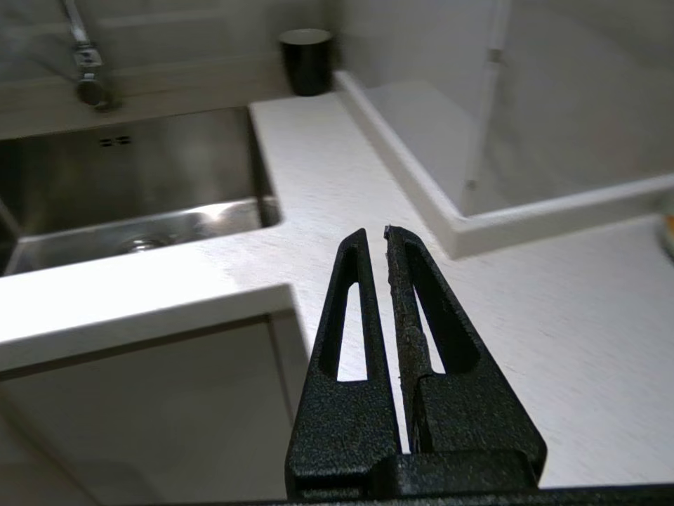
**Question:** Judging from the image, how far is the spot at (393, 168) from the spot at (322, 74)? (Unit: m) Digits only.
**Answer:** 0.299

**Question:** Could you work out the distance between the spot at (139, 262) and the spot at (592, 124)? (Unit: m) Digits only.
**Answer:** 0.498

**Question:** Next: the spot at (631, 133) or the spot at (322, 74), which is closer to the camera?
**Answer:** spot at (631, 133)

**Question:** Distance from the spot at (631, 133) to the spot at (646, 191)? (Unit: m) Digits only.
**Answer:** 0.085

